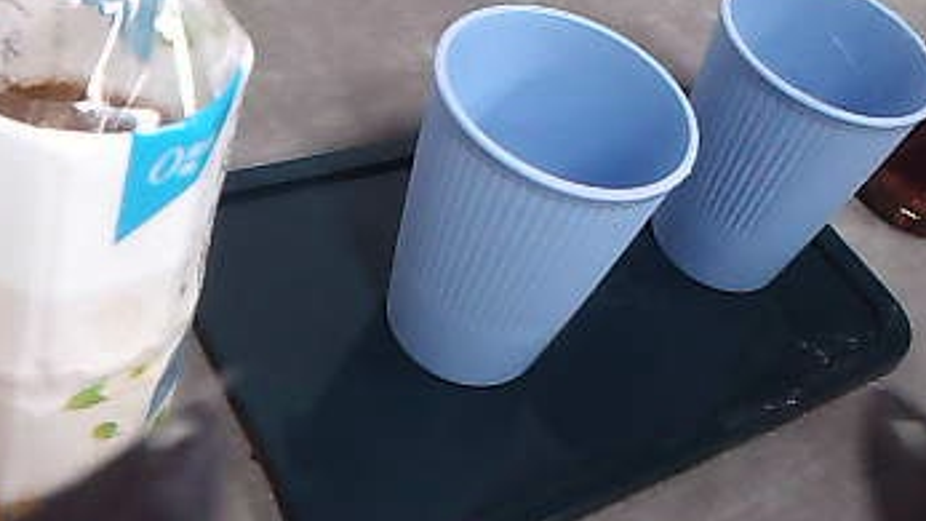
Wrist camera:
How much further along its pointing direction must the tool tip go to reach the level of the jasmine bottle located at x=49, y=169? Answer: The jasmine bottle located at x=49, y=169 is 8.7 cm ahead.
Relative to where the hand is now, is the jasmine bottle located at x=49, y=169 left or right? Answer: Left!
